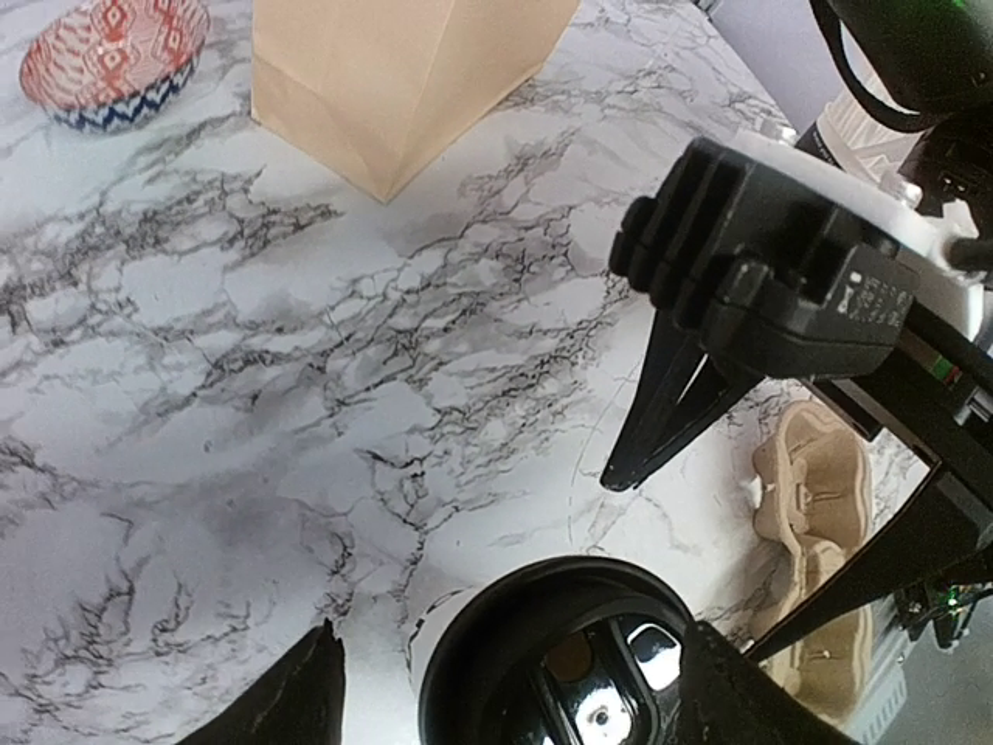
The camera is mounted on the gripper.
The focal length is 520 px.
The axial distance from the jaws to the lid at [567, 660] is 1.7 centimeters.
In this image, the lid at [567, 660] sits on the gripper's right.
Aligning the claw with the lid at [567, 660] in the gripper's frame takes 1.4 centimeters right and 2.6 centimeters down.
